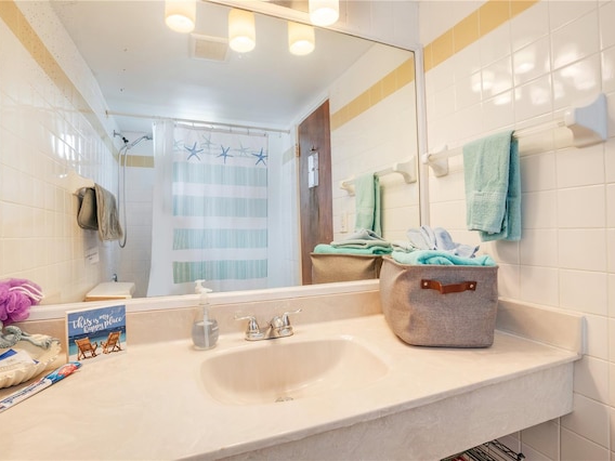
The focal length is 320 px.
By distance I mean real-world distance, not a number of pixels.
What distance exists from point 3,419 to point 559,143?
132cm

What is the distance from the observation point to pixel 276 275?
120 centimetres

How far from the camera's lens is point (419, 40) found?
4.39 ft

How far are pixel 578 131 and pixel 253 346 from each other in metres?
0.97

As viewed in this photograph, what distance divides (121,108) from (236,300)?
74cm

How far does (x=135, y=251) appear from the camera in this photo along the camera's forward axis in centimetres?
106

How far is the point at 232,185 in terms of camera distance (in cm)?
129

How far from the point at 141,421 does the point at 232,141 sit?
3.32ft

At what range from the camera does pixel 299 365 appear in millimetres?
915

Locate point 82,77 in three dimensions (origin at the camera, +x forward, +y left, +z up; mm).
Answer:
(1023, 720, 490)

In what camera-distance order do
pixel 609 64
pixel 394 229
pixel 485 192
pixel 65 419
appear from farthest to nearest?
pixel 394 229, pixel 485 192, pixel 609 64, pixel 65 419

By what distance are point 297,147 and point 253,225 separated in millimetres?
385

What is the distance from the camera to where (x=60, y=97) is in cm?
98

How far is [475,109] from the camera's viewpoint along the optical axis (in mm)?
1087

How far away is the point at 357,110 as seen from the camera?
1406 mm

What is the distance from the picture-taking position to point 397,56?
4.43 ft

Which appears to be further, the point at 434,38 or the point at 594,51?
the point at 434,38

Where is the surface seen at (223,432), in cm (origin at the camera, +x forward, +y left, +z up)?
(49, 13, -31)

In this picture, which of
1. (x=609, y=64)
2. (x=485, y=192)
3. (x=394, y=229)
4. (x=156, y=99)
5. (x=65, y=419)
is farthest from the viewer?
(x=394, y=229)

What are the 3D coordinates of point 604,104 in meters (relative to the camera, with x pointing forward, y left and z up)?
(0.73, -0.68, 0.29)

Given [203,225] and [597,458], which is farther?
[203,225]

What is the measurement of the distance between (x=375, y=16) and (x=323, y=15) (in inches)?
10.9

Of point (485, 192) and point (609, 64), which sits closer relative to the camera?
point (609, 64)
